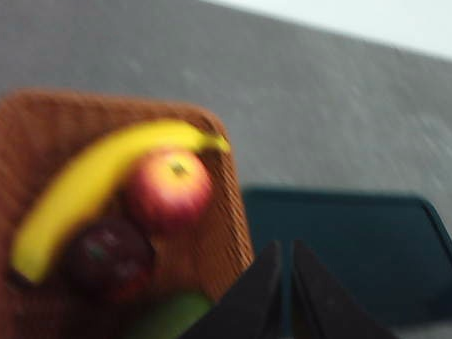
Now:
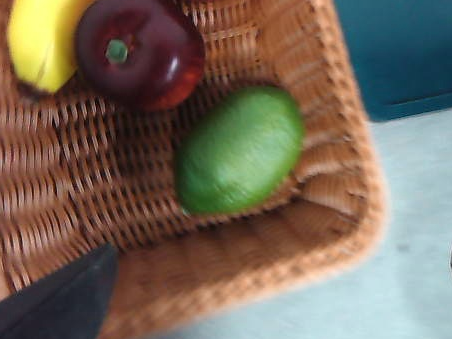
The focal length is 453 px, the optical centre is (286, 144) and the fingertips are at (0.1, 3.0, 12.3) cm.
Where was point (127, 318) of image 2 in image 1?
out of view
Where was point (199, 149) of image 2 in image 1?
[137, 331]
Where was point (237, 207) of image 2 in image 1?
out of view
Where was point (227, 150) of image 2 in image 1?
[158, 333]
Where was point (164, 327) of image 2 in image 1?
out of view
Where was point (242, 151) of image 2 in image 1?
[170, 334]
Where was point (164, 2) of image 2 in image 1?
[137, 227]
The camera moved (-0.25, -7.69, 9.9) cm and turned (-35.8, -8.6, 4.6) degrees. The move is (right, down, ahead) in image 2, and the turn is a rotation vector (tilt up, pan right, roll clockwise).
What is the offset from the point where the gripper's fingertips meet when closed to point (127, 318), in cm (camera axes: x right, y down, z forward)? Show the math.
In image 1: out of view, so can't triangulate
Depth ≈ 20.7 cm
Right of the camera = (x − centre x) × depth / focal length = (127 − 286) × 20.7 / 453 = -7.3 cm
Down from the camera = (y − centre y) × depth / focal length = (318 − 144) × 20.7 / 453 = 8.0 cm
From the fingertips = (right, down, depth) − fingertips = (-7.3, 8.0, 20.7) − (0.1, 3.0, 12.3) = (-7.4, 5.0, 8.4) cm
Between the fingers? no
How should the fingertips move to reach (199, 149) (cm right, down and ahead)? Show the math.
In image 1: (137, 331)
Lens distortion: small
Without the rotation = (137, 331) rotated by (35.8, 8.6, -4.6) degrees = (220, 43)
Shift in y = 43 − 149 = -106 px
Pixels from centre = 43 − 144 = -101 px
Depth = (focal length × move down − pixels from centre × move ahead) / shift = (453 × (-7.69) − (-101) × 9.9) / (-106) = (-3483.57 − (-999.9)) / (-106) = -2483.67 / (-106) = 23.4 cm
Right of the camera = (x − centre x) × depth / focal length = (199 − 286) × 23.4 / 453 = -4.5 cm
Down from the camera = (y − centre y) × depth / focal length = (149 − 144) × 23.4 / 453 = 0.3 cm
From the fingertips = (right, down, depth) − fingertips = (-4.5, 0.3, 23.4) − (0.1, 3.0, 12.3) = (-4.6, -2.7, 11.1) cm
Between the fingers? no
